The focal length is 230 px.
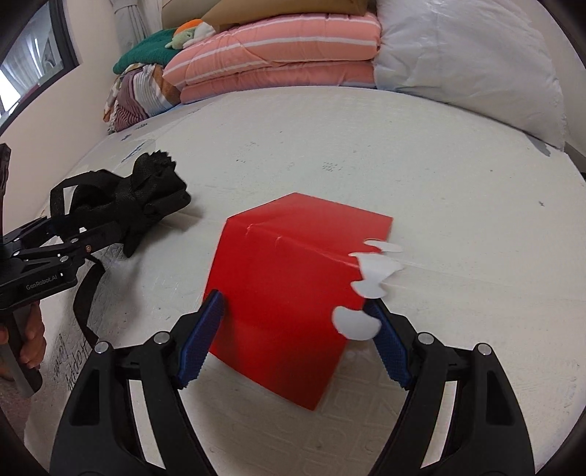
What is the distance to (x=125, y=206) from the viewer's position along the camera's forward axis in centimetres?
14.1

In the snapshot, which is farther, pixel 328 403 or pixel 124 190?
pixel 124 190

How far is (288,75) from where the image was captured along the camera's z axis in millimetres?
407

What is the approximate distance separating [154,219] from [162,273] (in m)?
0.047

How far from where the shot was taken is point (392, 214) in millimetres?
166

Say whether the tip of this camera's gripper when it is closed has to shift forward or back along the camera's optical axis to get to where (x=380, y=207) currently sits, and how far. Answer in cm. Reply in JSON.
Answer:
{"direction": "forward", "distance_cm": 4.3}

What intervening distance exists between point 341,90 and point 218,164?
0.953 feet

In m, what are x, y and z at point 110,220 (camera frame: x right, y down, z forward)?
(-0.146, -0.012, 0.137)

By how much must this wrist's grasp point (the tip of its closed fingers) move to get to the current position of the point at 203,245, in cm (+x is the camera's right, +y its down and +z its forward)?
(-7.4, -2.8, 4.4)

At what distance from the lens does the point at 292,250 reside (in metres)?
0.108

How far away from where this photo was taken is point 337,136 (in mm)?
250

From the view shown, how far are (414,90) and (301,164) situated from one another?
317 millimetres

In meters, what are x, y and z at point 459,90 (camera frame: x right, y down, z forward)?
(0.301, -0.263, 0.259)

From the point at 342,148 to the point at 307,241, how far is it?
0.542 feet

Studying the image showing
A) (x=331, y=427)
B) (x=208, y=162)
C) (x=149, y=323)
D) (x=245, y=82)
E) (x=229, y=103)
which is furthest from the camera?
(x=245, y=82)

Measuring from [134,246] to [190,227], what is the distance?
62mm

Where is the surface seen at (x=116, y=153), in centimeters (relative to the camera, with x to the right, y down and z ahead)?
(-47.2, -21.9, 43.6)

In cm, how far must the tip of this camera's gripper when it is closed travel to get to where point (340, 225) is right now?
5.1

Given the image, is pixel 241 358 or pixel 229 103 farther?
pixel 229 103

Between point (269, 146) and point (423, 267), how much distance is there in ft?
0.699

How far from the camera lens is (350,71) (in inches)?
14.12

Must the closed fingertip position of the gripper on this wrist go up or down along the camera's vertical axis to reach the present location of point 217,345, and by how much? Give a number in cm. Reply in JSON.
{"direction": "down", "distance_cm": 2.9}

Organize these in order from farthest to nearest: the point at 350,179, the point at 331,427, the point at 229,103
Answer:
the point at 229,103 > the point at 350,179 > the point at 331,427

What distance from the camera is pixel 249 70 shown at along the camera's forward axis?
0.424 meters

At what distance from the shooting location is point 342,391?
9.9cm

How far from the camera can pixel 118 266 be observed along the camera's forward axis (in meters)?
0.173

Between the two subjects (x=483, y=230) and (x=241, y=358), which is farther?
(x=483, y=230)
